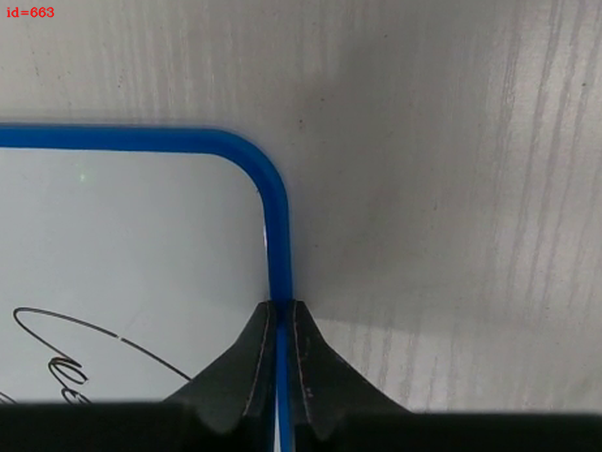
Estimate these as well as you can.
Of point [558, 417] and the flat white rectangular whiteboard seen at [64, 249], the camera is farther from the flat white rectangular whiteboard seen at [64, 249].
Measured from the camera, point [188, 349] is 0.167 m away.
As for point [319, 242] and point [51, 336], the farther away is point [51, 336].
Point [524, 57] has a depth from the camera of 0.114 m.
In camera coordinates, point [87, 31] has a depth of 0.134 m.
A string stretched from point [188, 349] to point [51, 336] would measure 0.055 m.
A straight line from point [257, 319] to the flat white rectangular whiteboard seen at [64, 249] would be 0.078 m long.
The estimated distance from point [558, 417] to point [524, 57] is 0.100 m.
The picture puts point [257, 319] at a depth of 0.125 m.
